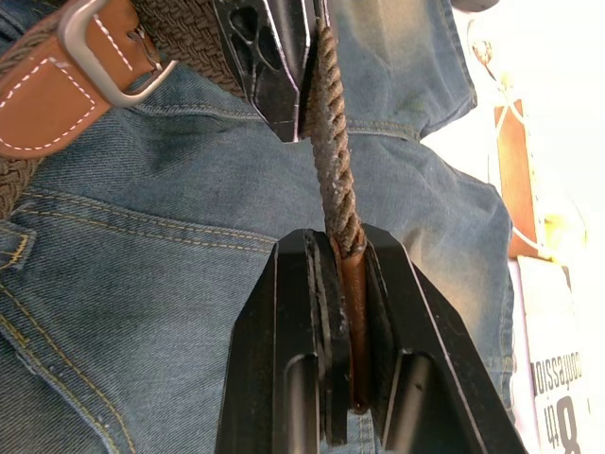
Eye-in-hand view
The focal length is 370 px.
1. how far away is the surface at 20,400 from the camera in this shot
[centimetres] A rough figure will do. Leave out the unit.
12
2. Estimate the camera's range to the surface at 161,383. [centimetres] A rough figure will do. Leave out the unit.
15
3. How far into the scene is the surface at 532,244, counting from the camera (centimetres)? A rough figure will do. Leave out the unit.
42
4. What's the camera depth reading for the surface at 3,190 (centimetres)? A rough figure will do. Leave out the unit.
11
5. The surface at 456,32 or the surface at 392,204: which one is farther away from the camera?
surface at 456,32
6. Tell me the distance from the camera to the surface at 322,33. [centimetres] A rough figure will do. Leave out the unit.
8
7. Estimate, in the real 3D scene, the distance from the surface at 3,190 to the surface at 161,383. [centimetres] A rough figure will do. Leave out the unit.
9
